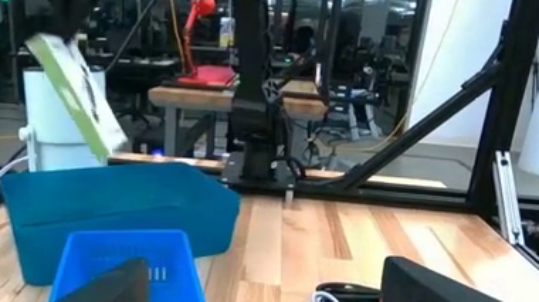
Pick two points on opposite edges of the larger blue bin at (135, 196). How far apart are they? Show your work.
True size ≈ 25.2 cm
Edges: (13, 233), (232, 192)
Apparent size = √((232 - 13)² + (233 - 192)²) = 223 px
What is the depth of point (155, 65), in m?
3.45
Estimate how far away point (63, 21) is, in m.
0.44
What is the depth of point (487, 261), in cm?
58.5
